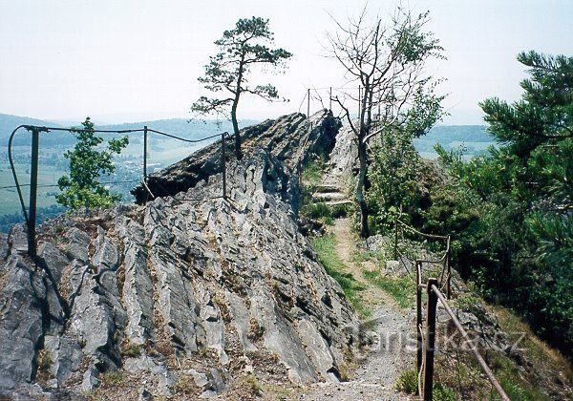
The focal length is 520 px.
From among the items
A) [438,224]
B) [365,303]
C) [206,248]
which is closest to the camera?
[206,248]

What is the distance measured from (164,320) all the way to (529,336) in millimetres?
12170

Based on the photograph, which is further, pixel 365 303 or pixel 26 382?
pixel 365 303

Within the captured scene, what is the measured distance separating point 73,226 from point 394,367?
6283 mm

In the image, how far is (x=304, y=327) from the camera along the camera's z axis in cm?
921

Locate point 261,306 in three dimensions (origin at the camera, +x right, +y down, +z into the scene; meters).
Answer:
(-0.43, 1.83, 8.94)

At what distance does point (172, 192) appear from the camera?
66.6 feet

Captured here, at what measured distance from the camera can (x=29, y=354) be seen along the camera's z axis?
5695 mm

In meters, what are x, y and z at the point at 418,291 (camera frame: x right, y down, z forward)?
(1.84, 1.27, 7.24)

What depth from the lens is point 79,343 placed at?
633 centimetres

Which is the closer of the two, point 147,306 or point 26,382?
point 26,382

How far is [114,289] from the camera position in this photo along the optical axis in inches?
310

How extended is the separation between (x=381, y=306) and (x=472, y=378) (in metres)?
4.55

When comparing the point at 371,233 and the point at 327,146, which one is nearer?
the point at 371,233

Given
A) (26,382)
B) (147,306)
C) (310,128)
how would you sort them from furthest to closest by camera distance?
(310,128) > (147,306) > (26,382)

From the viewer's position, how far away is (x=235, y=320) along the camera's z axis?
8.27 meters

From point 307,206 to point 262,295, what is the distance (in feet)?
44.4

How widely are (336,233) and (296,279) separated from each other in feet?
32.8

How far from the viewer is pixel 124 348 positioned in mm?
6590

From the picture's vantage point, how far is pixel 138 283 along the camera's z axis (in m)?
8.11

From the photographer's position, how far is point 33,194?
8086mm

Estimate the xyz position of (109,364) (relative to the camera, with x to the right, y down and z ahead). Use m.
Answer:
(-2.09, 1.93, 6.14)

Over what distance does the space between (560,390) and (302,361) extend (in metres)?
7.06
